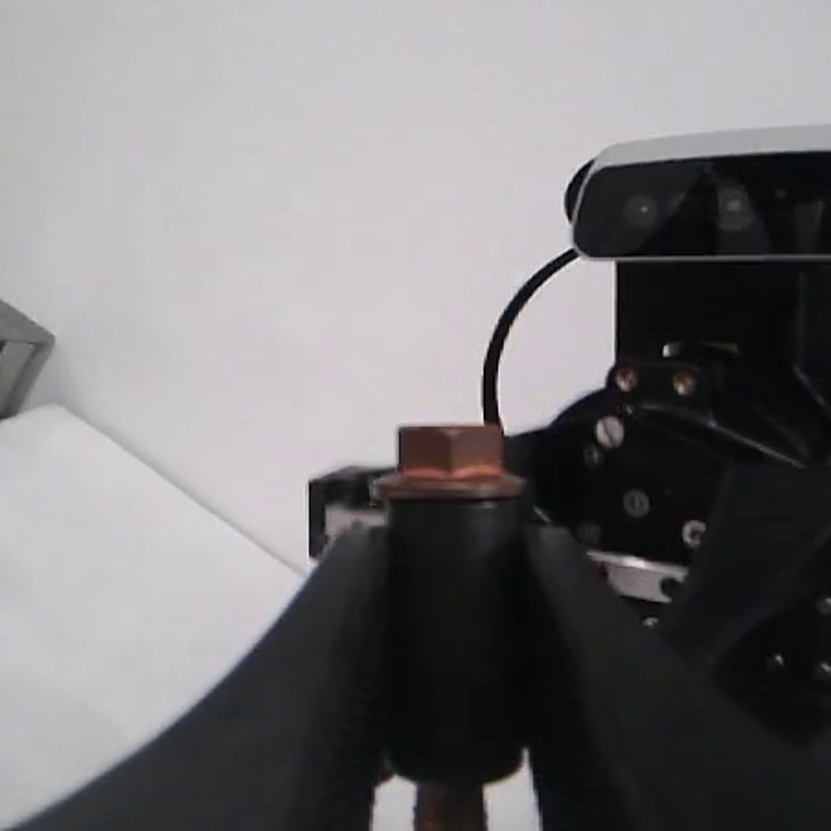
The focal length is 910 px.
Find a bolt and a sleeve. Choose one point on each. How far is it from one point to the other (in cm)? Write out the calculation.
Bolt: at (449, 456), depth: about 11.2 cm
Sleeve: at (449, 592), depth: about 10.3 cm
Gap in the image plane: about 1.4 cm
Depth gap = 11.2 - 10.3 = 0.9 cm
Distance = sqrt(gap in the image plane^2 + depth gap^2) = sqrt(1.4^2 + 0.9^2) = 1.7 cm
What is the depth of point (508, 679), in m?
0.105
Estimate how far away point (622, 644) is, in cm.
8.6
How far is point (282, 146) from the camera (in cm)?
78.8
